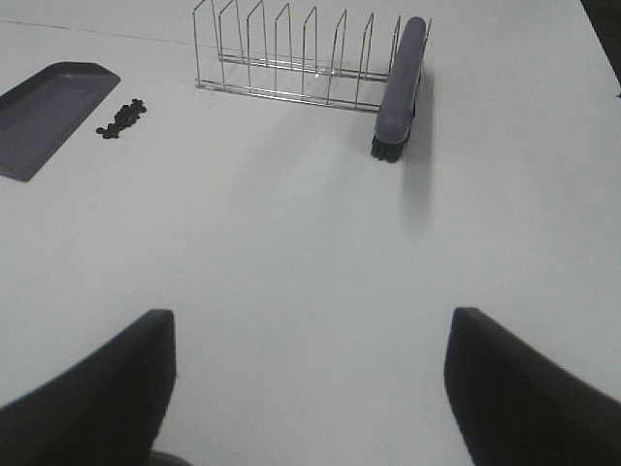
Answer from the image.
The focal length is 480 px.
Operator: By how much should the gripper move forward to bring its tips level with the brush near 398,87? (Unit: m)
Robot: about 0.422 metres
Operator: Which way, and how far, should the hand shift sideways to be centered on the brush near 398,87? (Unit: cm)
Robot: right: 10.1 centimetres
